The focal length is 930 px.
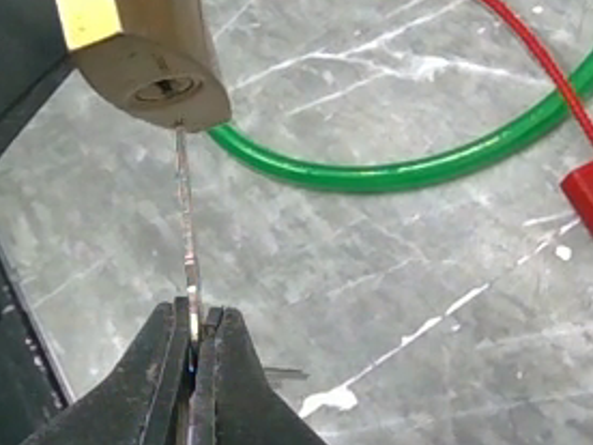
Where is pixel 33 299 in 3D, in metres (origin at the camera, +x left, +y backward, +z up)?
(0.156, -0.543, -0.046)

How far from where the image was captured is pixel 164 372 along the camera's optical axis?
0.356 feet

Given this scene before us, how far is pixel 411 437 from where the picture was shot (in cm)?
44.8

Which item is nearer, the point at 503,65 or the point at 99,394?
the point at 99,394

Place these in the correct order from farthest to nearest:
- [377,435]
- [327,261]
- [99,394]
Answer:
[327,261]
[377,435]
[99,394]

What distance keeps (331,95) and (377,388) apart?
160 millimetres

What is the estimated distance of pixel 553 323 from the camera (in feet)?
1.442

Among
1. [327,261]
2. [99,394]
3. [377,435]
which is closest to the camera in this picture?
[99,394]

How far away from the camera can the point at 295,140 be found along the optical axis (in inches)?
20.13

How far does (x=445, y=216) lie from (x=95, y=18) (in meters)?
0.363

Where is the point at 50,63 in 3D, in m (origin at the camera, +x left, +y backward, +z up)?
(0.050, -0.186, 0.032)

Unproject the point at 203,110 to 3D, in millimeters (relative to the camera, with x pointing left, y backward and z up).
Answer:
(17, -165, 20)

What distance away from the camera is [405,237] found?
475 millimetres

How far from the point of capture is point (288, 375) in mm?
477

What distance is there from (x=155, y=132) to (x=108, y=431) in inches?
18.27

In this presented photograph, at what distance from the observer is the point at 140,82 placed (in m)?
0.142

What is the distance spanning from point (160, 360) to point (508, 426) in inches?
13.71

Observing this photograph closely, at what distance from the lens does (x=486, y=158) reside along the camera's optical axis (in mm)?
467

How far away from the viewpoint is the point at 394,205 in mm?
481

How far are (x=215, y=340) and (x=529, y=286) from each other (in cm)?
34.7

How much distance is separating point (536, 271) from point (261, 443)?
37.9 cm

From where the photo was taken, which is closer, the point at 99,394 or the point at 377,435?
the point at 99,394
